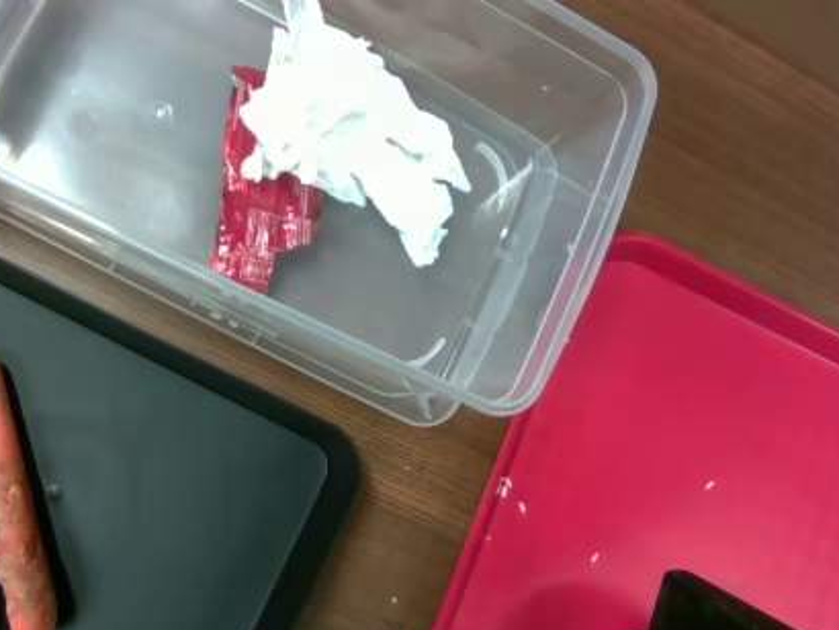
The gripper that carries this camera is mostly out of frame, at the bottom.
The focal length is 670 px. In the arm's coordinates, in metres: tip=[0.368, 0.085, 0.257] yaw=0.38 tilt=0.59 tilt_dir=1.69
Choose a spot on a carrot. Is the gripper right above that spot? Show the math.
Carrot: at (13, 555)
Spot straight below the gripper: (251, 487)
Error right in the image ≈ -0.111 m
Error up in the image ≈ -0.029 m
Image right, in the arm's axes = (cos(yaw), sin(yaw)) = (cos(0.38), sin(0.38)) = (0.929, 0.371)
Image up, in the arm's axes = (-sin(yaw), cos(yaw)) = (-0.371, 0.929)
Move = error right × image right + error up × image up = -0.111 × (0.929, 0.371) + (-0.029) × (-0.371, 0.929) = (-0.092, -0.068) m
Target = tip + move = (0.368, 0.085) + (-0.092, -0.068) = (0.276, 0.017) m
Distance to move = √((-0.092)² + (-0.068)²) = 0.114 m
Lined up (within 0.02 m)? 0.114 ≥ 0.02, so no
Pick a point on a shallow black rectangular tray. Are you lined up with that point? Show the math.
Shallow black rectangular tray: at (199, 477)
Spot straight below the gripper: (251, 487)
Error right in the image ≈ -0.027 m
Error up in the image ≈ 0.005 m
Image right, in the arm's axes = (cos(yaw), sin(yaw)) = (cos(0.38), sin(0.38)) = (0.929, 0.371)
Image up, in the arm's axes = (-sin(yaw), cos(yaw)) = (-0.371, 0.929)
Move = error right × image right + error up × image up = -0.027 × (0.929, 0.371) + 0.005 × (-0.371, 0.929) = (-0.027, -0.005) m
Target = tip + move = (0.368, 0.085) + (-0.027, -0.005) = (0.341, 0.080) m
Distance to move = √((-0.027)² + (-0.005)²) = 0.027 m
Lined up (within 0.02 m)? 0.027 ≥ 0.02, so no
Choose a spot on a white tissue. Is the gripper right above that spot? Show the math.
White tissue: at (340, 125)
Spot straight below the gripper: (251, 487)
Error right in the image ≈ 0.040 m
Error up in the image ≈ 0.186 m
Image right, in the arm's axes = (cos(yaw), sin(yaw)) = (cos(0.38), sin(0.38)) = (0.929, 0.371)
Image up, in the arm's axes = (-sin(yaw), cos(yaw)) = (-0.371, 0.929)
Move = error right × image right + error up × image up = 0.040 × (0.929, 0.371) + 0.186 × (-0.371, 0.929) = (-0.032, 0.188) m
Target = tip + move = (0.368, 0.085) + (-0.032, 0.188) = (0.336, 0.273) m
Distance to move = √((-0.032)² + 0.188²) = 0.191 m
Lined up (within 0.02 m)? 0.191 ≥ 0.02, so no
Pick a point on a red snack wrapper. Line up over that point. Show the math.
Red snack wrapper: at (267, 207)
Spot straight below the gripper: (251, 487)
Error right in the image ≈ 0.005 m
Error up in the image ≈ 0.147 m
Image right, in the arm's axes = (cos(yaw), sin(yaw)) = (cos(0.38), sin(0.38)) = (0.929, 0.371)
Image up, in the arm's axes = (-sin(yaw), cos(yaw)) = (-0.371, 0.929)
Move = error right × image right + error up × image up = 0.005 × (0.929, 0.371) + 0.147 × (-0.371, 0.929) = (-0.050, 0.138) m
Target = tip + move = (0.368, 0.085) + (-0.050, 0.138) = (0.318, 0.223) m
Distance to move = √((-0.050)² + 0.138²) = 0.147 m
Lined up to begin with (within 0.02 m)? 0.147 ≥ 0.02, so no
